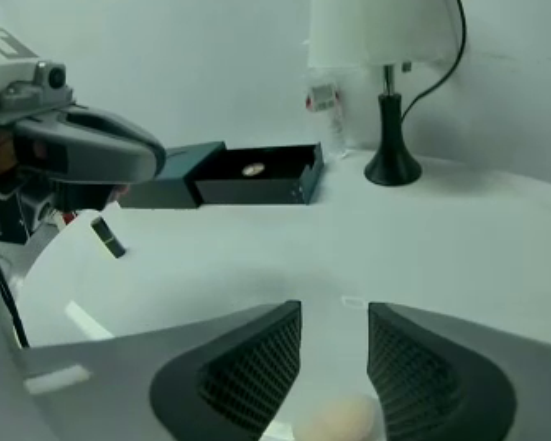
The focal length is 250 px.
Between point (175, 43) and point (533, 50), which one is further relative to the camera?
point (175, 43)

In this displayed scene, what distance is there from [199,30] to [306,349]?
2.043 feet

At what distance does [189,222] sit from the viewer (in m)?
0.442

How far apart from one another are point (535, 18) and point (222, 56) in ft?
2.005

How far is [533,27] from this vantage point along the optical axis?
185mm

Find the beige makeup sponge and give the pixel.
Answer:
[336, 433]

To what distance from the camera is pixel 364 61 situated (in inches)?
8.14

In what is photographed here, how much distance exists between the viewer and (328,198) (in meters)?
0.385

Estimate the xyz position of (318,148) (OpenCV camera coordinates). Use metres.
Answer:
(0.075, -0.131, 0.437)

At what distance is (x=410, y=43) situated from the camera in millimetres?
179

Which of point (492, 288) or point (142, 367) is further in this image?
point (492, 288)

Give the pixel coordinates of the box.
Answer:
[244, 173]

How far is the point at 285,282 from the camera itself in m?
0.286

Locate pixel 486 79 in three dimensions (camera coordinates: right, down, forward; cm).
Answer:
(34.9, -23.5, 28.2)

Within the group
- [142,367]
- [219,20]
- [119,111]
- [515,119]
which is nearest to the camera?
[142,367]

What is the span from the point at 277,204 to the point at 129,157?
0.272 meters

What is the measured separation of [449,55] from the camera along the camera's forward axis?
0.179 m

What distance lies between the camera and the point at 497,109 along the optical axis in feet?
0.985

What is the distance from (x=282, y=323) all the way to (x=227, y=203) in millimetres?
374
